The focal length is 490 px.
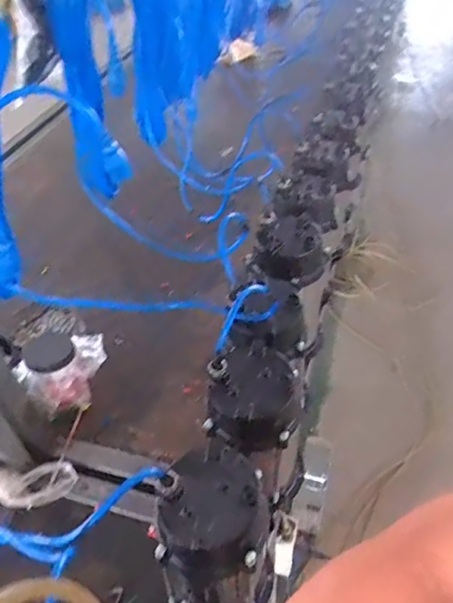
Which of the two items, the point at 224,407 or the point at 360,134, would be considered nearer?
the point at 224,407

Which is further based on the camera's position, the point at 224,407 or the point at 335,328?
the point at 335,328

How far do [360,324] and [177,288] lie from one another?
1080 mm

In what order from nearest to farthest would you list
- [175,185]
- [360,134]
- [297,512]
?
[175,185]
[360,134]
[297,512]

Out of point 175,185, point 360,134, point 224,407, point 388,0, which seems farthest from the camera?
point 388,0

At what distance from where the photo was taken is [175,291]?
1.175 m

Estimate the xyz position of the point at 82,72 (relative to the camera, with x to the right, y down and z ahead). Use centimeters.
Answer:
(-19.3, -30.8, 67.6)

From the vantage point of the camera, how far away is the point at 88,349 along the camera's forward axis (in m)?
0.896

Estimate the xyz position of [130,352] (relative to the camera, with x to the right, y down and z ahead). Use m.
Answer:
(-0.194, 0.105, 1.015)

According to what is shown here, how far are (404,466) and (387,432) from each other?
1.657 ft

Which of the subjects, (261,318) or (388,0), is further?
(388,0)

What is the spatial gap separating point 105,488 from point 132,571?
129 millimetres

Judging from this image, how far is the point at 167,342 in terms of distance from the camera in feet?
3.362

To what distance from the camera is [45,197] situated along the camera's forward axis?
3.661 feet

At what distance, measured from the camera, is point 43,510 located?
0.760 m

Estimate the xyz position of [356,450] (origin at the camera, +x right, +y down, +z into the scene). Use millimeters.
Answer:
(524, 602, 1966)

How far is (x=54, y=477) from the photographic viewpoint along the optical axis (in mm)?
789

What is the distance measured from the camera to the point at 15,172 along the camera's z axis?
1091 mm

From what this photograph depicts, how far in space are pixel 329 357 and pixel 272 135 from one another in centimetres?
119.4

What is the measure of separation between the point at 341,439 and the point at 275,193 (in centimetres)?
137.5

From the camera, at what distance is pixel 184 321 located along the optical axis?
102.9 cm

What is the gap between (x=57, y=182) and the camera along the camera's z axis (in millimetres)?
1101

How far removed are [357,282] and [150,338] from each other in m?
1.470
